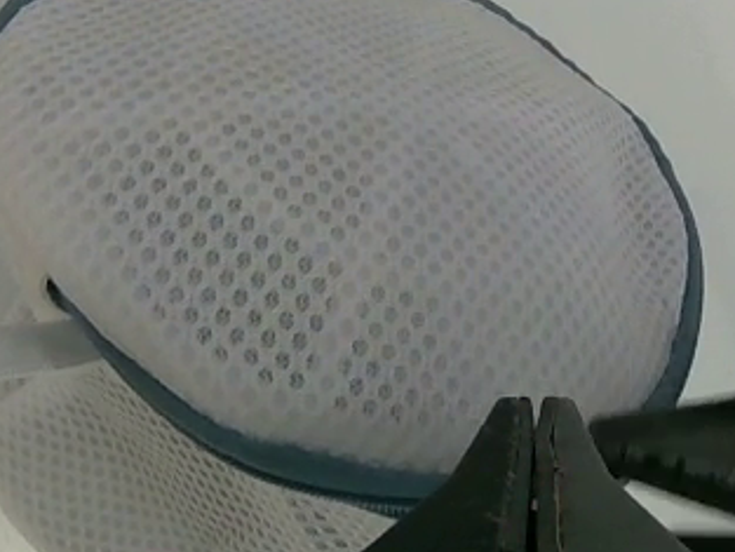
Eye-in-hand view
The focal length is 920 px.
depth to the point at x=177, y=71 ... 20 centimetres
point-to-point distance the point at x=177, y=71–the point at x=494, y=81 ... 7 centimetres
the point at x=630, y=207 / the point at x=85, y=45 distance ... 12 centimetres
distance from camera to the point at x=494, y=81 ... 22 centimetres
estimated 3D distance, the point at x=125, y=97 to the point at x=5, y=137 ... 2 centimetres
the point at x=414, y=83 range from camera ... 21 centimetres
